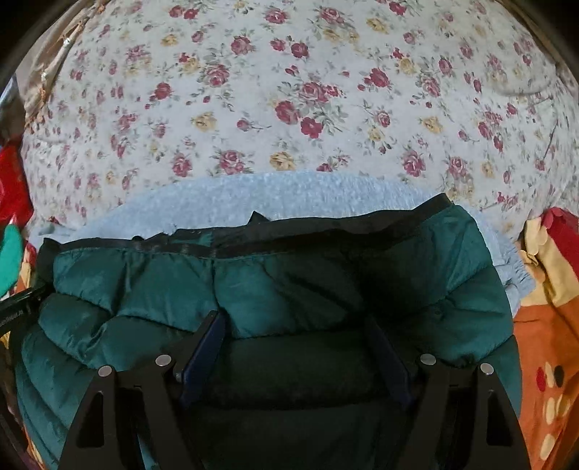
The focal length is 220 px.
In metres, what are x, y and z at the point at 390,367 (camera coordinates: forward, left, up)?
(0.074, -0.039, -0.044)

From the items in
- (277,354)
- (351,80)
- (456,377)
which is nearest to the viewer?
(456,377)

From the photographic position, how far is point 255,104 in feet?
0.626

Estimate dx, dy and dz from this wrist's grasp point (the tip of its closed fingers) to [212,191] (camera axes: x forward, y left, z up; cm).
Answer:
(6.7, 7.6, 9.9)

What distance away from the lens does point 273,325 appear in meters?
0.107

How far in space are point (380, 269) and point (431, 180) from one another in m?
0.168

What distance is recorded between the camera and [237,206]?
0.633 feet

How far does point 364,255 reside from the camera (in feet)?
0.361

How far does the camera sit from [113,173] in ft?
0.746

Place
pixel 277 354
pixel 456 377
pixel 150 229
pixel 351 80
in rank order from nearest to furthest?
pixel 456 377 → pixel 277 354 → pixel 351 80 → pixel 150 229

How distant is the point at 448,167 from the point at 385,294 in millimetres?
197

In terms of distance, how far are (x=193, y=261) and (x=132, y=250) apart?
5.5 centimetres

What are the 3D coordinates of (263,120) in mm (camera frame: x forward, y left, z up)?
(197, 29, 140)

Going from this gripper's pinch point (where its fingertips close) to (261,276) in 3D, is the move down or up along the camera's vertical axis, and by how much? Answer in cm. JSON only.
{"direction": "up", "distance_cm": 2.7}

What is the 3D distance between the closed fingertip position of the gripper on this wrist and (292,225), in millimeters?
55

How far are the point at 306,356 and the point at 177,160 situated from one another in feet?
0.798

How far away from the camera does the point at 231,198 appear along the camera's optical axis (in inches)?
7.61

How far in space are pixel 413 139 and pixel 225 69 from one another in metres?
0.218

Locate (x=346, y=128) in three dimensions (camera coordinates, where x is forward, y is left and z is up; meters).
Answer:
(0.194, -0.055, 0.130)

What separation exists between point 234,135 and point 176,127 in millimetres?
77

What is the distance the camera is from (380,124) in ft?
0.622

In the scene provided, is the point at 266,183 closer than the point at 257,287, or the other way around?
the point at 257,287

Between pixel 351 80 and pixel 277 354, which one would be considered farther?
pixel 351 80

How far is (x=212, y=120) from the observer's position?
0.654 ft

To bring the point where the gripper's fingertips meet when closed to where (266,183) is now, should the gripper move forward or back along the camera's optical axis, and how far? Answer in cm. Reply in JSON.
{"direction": "forward", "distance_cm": 6.4}

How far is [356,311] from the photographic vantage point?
4.16 inches
